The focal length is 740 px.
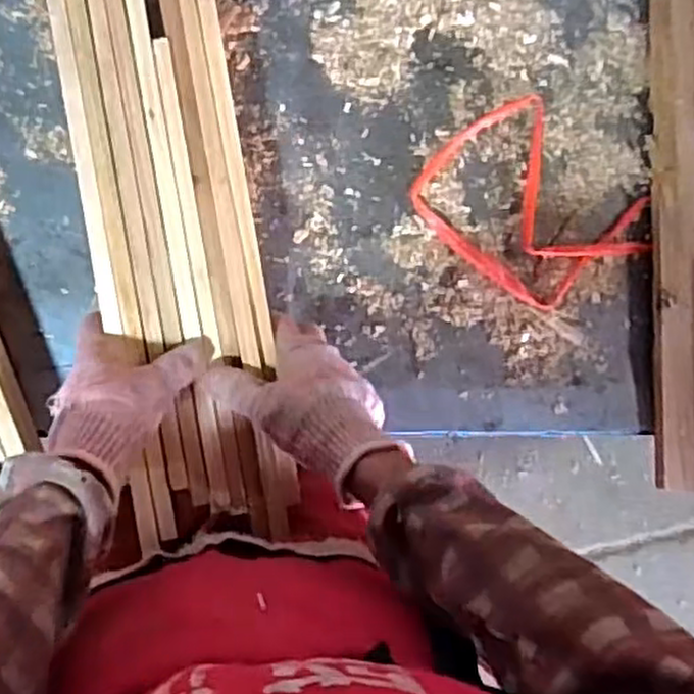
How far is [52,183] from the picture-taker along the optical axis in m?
0.60

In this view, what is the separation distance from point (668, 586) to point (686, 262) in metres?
0.91

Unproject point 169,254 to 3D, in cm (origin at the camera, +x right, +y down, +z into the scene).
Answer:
(-13.8, -7.3, 55.0)

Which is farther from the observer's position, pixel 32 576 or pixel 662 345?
pixel 662 345

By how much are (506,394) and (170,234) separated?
1.089 feet

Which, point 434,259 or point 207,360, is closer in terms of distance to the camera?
point 207,360

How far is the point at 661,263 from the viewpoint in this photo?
702 mm

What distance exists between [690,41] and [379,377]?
0.43 metres

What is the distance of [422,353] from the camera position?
67.3 cm

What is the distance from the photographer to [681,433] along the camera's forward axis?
70.4 centimetres

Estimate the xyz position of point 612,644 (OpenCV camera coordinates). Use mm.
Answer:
(118, 133, 375)

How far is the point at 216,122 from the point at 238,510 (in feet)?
0.98

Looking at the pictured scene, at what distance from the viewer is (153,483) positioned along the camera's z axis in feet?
1.81

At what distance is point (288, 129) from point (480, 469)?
0.87 meters

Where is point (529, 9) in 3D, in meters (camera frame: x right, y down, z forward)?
(0.168, -0.320, 0.688)

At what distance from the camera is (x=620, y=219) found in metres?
0.71

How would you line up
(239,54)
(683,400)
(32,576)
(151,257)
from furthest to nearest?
(683,400)
(239,54)
(151,257)
(32,576)

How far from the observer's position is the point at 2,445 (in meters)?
0.54

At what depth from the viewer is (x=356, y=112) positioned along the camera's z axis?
2.144 feet

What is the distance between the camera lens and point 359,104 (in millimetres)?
654

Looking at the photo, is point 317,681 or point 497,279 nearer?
point 317,681

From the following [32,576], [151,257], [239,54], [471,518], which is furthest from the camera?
[239,54]

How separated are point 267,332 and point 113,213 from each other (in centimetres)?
15.0
